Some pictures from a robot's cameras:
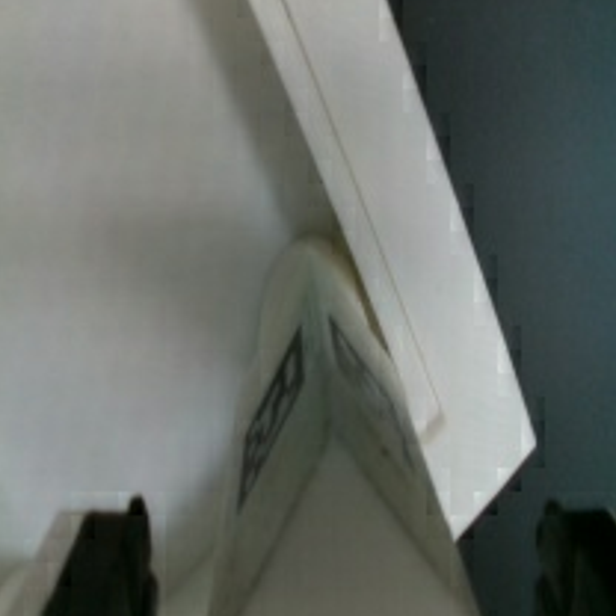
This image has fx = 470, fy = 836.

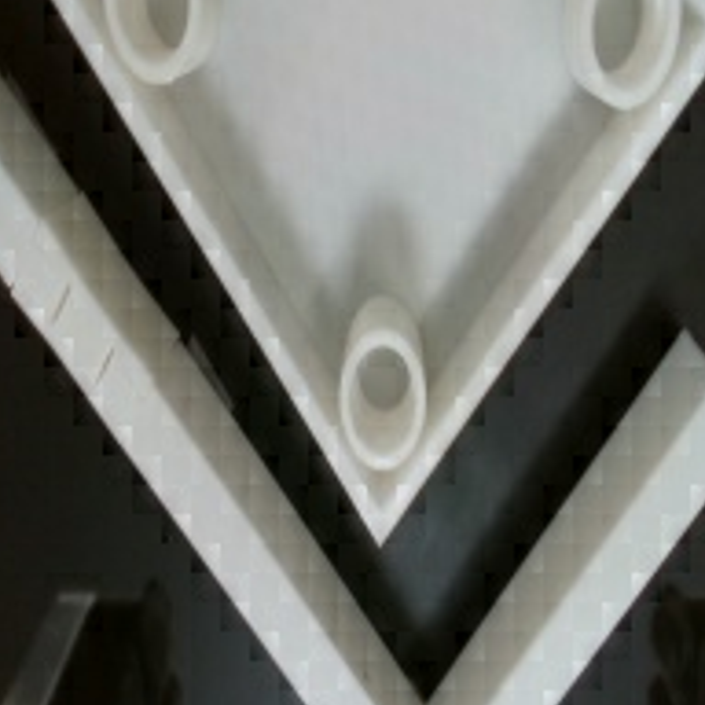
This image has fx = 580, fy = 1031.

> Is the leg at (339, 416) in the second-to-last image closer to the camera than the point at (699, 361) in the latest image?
Yes
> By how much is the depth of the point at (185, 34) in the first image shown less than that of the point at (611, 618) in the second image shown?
3.7 in
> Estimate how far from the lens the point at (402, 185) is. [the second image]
9.0 in
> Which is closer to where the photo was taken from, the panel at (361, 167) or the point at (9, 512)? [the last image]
The panel at (361, 167)
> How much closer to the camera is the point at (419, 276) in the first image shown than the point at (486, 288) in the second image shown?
4.2 in
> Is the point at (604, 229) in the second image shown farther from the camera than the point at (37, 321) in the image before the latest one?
Yes
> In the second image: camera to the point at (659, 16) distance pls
7.5 in
